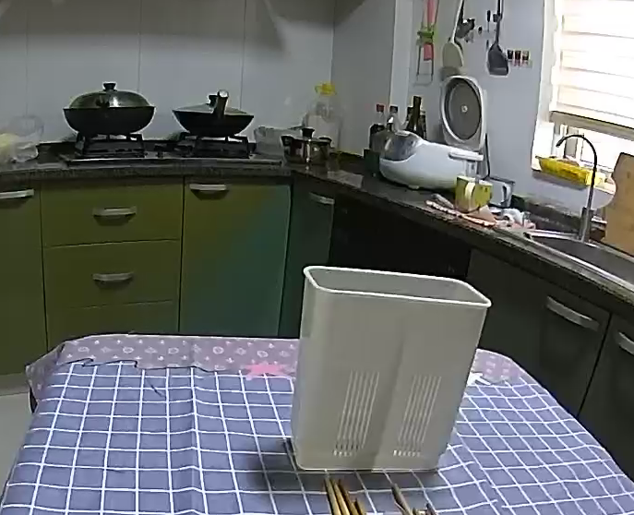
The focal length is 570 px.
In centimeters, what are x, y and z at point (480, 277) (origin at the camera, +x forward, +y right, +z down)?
(128.6, 38.0, 3.1)

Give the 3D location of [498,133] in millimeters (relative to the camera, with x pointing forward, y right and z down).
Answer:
(1907, 647, -453)

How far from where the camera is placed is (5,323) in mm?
1665

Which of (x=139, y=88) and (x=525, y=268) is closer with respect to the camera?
(x=525, y=268)

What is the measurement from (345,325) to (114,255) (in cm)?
153.7

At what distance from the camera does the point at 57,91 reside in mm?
2037

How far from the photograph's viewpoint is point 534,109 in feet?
5.809

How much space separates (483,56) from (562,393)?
1329 millimetres

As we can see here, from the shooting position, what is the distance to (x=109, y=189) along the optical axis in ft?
5.677

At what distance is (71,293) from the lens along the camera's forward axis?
1753mm

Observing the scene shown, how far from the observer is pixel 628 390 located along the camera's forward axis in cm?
92.4

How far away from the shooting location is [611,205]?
4.874 feet

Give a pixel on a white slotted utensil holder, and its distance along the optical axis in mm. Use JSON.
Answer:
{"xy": [387, 377], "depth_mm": 436}

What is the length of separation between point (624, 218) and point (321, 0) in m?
1.708

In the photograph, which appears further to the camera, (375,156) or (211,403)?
(375,156)

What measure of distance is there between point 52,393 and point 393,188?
56.25 inches

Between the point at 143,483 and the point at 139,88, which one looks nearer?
the point at 143,483

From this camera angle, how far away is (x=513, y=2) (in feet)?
5.864
